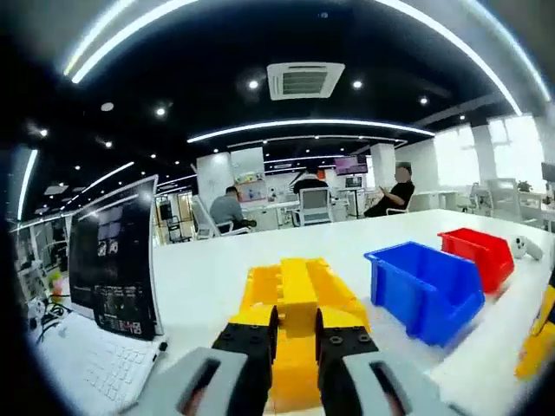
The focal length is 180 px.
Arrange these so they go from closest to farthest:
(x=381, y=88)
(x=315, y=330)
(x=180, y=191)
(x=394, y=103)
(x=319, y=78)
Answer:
(x=315, y=330) < (x=319, y=78) < (x=381, y=88) < (x=394, y=103) < (x=180, y=191)

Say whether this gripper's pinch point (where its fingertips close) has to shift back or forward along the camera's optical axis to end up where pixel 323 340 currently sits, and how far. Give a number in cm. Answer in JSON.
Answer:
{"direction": "back", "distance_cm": 5.4}

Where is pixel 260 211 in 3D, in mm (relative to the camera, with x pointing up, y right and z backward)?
(210, -507, -3085)

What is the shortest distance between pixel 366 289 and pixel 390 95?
12.277 ft

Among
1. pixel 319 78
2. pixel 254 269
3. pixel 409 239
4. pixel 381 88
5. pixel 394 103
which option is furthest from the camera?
pixel 394 103

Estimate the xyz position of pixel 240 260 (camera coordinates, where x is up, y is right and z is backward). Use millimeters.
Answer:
(-111, -152, -539)

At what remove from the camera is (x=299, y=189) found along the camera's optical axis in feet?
8.486

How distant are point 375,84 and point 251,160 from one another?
2947 mm

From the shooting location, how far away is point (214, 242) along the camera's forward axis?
83.0 cm

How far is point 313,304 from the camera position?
102 millimetres

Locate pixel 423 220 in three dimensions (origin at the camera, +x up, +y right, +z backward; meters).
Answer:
(0.018, 0.657, -0.730)

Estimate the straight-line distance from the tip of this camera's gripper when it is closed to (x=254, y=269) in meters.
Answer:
0.145

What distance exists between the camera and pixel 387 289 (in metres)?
0.222

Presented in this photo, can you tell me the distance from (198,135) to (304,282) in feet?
13.737

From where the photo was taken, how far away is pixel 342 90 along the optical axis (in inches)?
95.04

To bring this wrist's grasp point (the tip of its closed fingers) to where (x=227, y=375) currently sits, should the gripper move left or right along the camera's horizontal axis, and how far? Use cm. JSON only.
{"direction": "left", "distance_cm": 1.8}

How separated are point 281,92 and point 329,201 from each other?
1760mm

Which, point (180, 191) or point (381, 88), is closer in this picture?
point (381, 88)

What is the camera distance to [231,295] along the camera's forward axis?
332 millimetres

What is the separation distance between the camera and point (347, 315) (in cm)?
9.3

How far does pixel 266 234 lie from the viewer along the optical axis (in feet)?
2.846

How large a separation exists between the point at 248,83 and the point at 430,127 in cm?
481.3

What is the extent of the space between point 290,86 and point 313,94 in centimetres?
41.9

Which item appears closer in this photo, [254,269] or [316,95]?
[254,269]

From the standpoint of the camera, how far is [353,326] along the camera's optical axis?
80mm

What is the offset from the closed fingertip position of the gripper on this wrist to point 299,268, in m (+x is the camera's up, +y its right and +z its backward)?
(0.015, 0.010, -0.020)

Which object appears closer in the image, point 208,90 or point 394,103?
point 208,90
